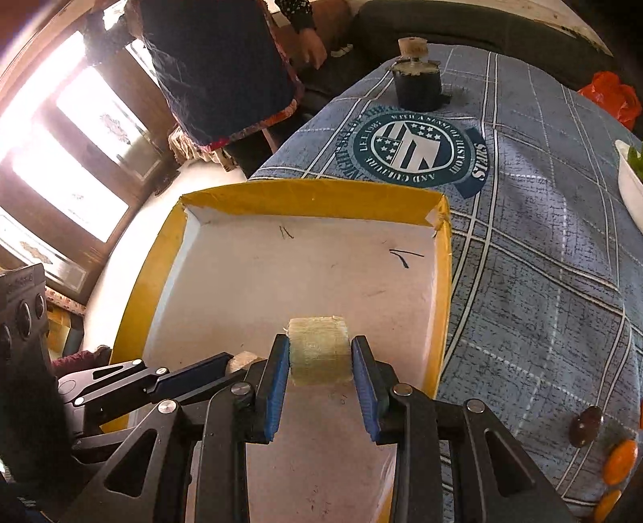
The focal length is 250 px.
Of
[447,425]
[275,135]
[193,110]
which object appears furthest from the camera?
[275,135]

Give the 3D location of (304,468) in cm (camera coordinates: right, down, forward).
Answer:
(-0.8, 12.0, 12.0)

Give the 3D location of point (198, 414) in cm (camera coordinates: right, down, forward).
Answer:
(-4.0, 4.7, 6.7)

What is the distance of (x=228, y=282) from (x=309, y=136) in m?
0.186

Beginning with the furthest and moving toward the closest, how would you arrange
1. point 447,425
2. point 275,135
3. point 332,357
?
point 275,135 → point 332,357 → point 447,425

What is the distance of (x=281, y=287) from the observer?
0.580ft

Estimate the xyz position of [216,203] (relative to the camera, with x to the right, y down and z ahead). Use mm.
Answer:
(-91, -66, 202)

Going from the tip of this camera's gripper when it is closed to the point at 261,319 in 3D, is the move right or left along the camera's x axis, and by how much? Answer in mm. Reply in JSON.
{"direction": "left", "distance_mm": 42}

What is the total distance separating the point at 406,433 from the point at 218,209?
8.65 inches

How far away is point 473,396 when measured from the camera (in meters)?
0.112

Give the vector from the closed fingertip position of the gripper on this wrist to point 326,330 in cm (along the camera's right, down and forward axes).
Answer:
(0.3, -0.9, -0.7)

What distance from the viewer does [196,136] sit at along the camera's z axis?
2.014 feet

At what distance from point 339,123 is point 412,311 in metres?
0.223

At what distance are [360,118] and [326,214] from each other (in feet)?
0.488

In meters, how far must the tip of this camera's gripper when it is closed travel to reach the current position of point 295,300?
0.049

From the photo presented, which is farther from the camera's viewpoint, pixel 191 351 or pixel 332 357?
pixel 191 351

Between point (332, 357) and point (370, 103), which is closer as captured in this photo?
point (332, 357)

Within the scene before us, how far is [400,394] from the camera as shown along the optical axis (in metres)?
0.075

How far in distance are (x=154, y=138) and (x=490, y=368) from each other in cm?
317.6

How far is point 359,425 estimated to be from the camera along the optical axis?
12.5 cm

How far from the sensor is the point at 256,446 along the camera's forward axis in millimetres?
133

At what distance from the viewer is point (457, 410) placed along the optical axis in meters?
0.067

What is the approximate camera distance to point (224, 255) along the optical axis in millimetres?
206

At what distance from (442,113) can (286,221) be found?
8.58 inches

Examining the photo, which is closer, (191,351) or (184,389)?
(184,389)

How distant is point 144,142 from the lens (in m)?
1.952

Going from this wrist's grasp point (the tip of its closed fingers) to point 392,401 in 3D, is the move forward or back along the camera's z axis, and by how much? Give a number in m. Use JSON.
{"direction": "back", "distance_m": 0.056}
